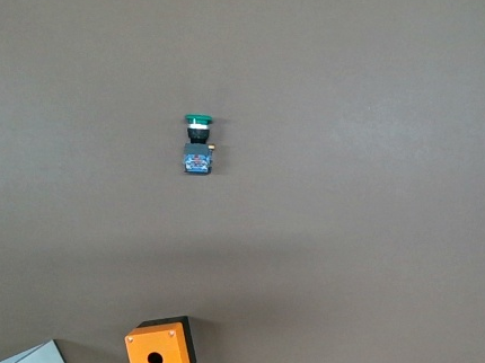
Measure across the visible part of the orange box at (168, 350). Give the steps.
Physical span ≈ 8.8 cm
Opposite edges: (128, 359), (192, 346)
Span in the image = sqrt((192 - 128)^2 + (359 - 346)^2) = 65 px
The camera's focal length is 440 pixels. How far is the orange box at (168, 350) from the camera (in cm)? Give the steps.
Distance from the camera = focal length * physical span / span in the image = 440 * 8.8 / 65 = 59.6 cm
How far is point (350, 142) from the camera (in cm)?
61.5
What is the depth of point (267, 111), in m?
0.611
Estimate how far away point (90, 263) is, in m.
0.648
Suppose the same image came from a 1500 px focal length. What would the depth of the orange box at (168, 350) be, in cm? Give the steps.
Distance from the camera = focal length * physical span / span in the image = 1500 * 8.8 / 65 = 203.1 cm
